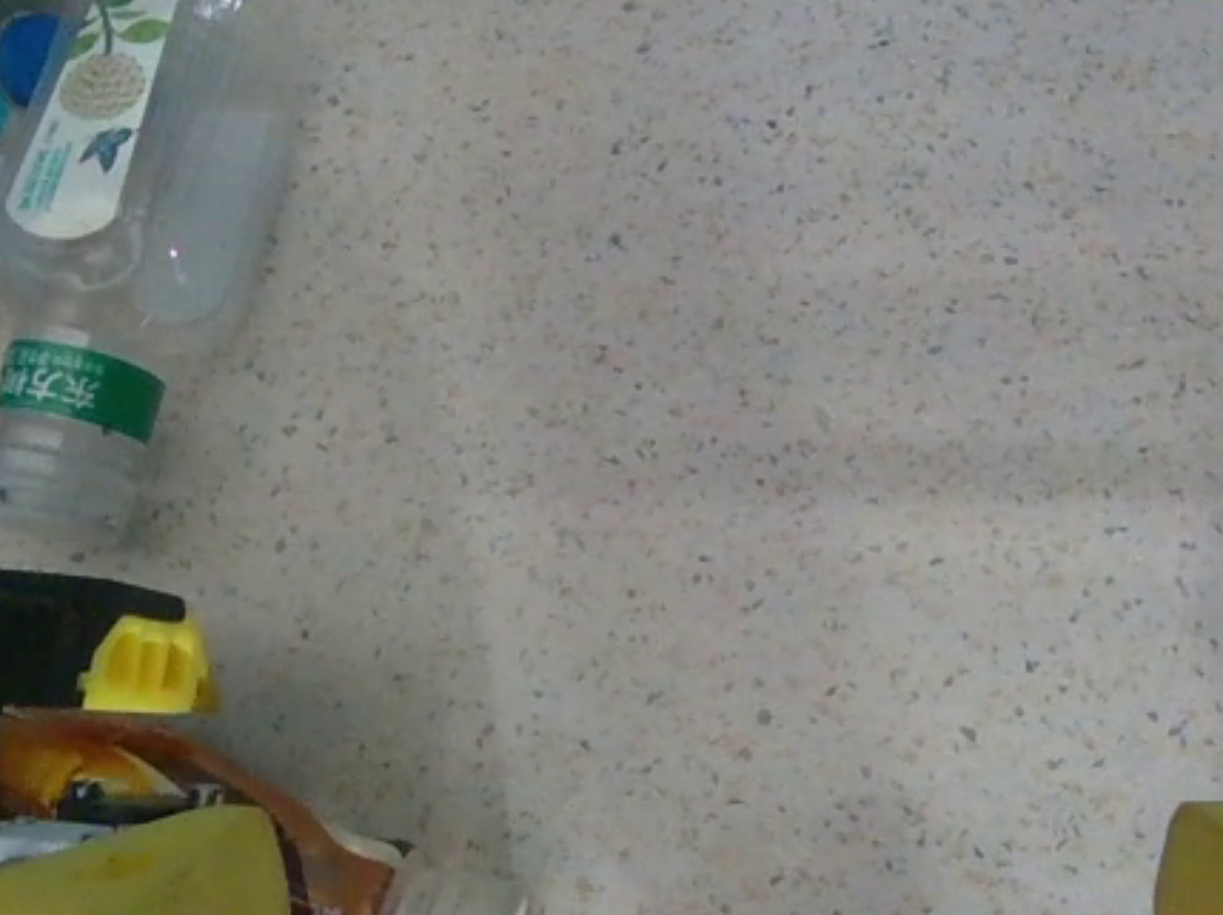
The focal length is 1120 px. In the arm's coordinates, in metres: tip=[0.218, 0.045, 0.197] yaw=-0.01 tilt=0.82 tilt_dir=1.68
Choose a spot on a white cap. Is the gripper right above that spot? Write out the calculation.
White cap: at (480, 913)
Going straight down, the gripper lands at: (814, 858)
Gap right in the picture ≈ -0.074 m
Gap up in the picture ≈ -0.012 m
Picture right, in the arm's axes = (cos(yaw), sin(yaw)) = (cos(-0.01), sin(-0.01)) = (1.000, -0.010)
Picture up, in the arm's axes = (-sin(yaw), cos(yaw)) = (0.010, 1.000)
Move = gap right * picture right + gap up * picture up = -0.074 * (1.000, -0.010) + (-0.012) * (0.010, 1.000) = (-0.074, -0.011) m
Goal = tip + move = (0.218, 0.045) + (-0.074, -0.011) = (0.144, 0.034) m
Length of the move = sqrt((-0.074)^2 + (-0.011)^2) = 0.075 m
Lined up (within 0.02 m)? 0.075 >= 0.02, so no
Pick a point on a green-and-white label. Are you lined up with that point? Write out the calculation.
Green-and-white label: at (61, 380)
Going straight down, the gripper lands at: (814, 858)
Gap right in the picture ≈ -0.188 m
Gap up in the picture ≈ 0.116 m
Picture right, in the arm's axes = (cos(yaw), sin(yaw)) = (cos(-0.01), sin(-0.01)) = (1.000, -0.010)
Picture up, in the arm's axes = (-sin(yaw), cos(yaw)) = (0.010, 1.000)
Move = gap right * picture right + gap up * picture up = -0.188 * (1.000, -0.010) + 0.116 * (0.010, 1.000) = (-0.187, 0.118) m
Goal = tip + move = (0.218, 0.045) + (-0.187, 0.118) = (0.031, 0.163) m
Length of the move = sqrt((-0.187)^2 + 0.118^2) = 0.221 m
Lined up (within 0.02 m)? 0.221 >= 0.02, so no
